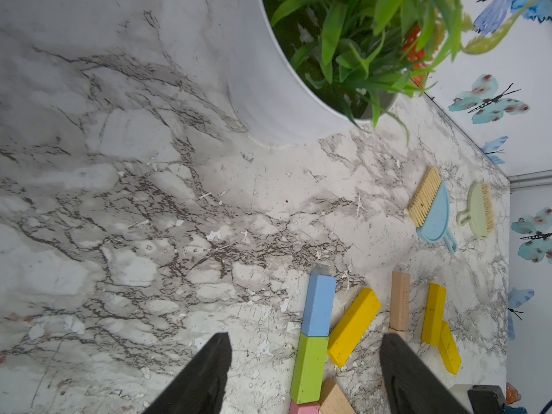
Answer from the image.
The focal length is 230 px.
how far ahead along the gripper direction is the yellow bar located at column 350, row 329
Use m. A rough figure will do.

About 0.13m

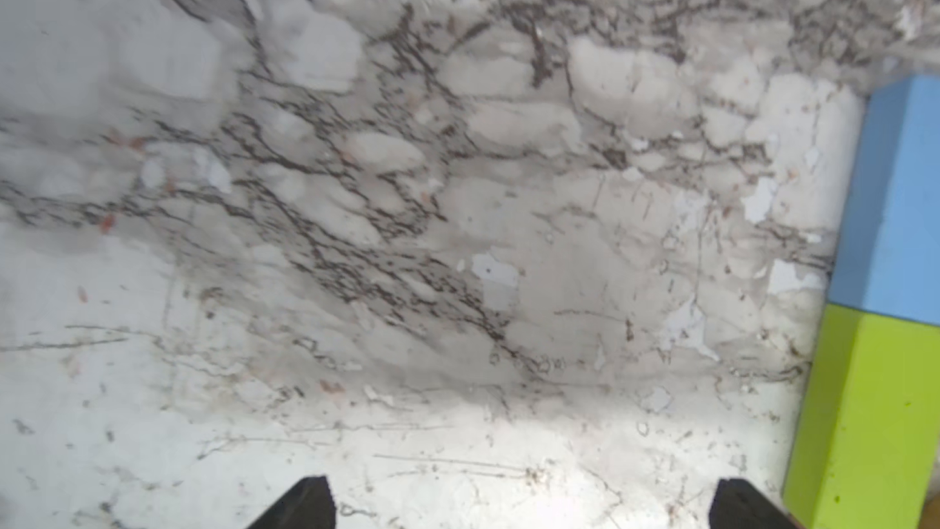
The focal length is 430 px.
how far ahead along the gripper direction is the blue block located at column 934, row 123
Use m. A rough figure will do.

About 0.06m

